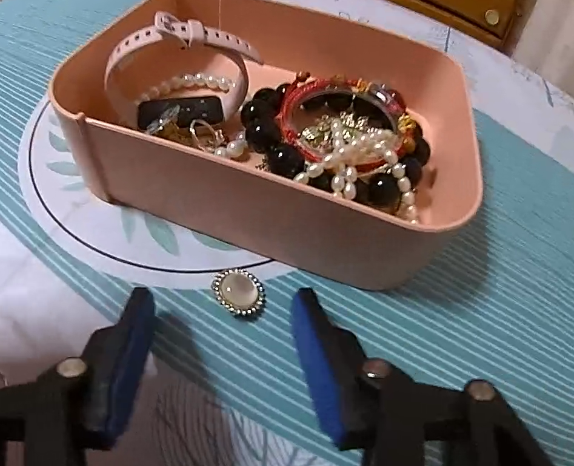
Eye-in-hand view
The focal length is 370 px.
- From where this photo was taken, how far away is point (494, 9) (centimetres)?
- 56.6 centimeters.
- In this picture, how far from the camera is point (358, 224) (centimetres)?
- 11.2 centimeters.
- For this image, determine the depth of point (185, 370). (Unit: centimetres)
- 11.9 centimeters.
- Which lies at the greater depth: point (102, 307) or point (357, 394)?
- Point (102, 307).
